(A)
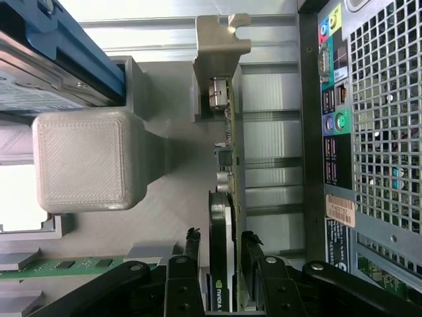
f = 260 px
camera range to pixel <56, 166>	7.0 centimeters
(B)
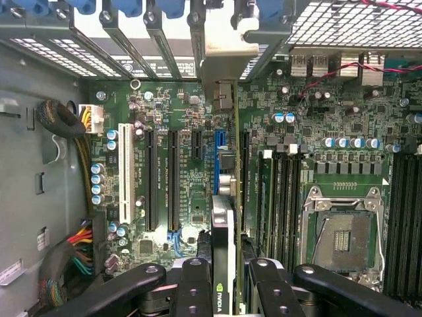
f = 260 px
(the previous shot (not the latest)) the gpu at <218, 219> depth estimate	13.9 centimeters
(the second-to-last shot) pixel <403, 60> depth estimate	12.1 centimeters
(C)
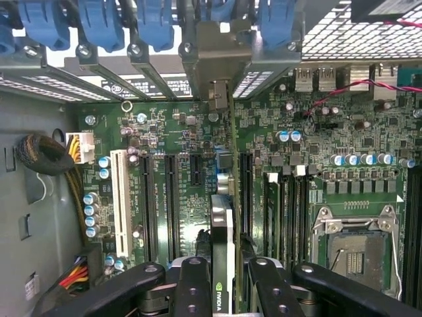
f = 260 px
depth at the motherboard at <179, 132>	21.3 centimeters
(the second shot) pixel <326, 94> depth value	21.8 centimeters
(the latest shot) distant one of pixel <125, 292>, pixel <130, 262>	pixel <130, 262>
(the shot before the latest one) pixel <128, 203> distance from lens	22.3 centimeters
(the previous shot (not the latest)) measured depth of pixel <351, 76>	20.4 centimeters
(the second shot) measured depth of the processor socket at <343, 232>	24.1 centimeters
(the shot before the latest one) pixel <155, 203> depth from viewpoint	23.5 centimeters
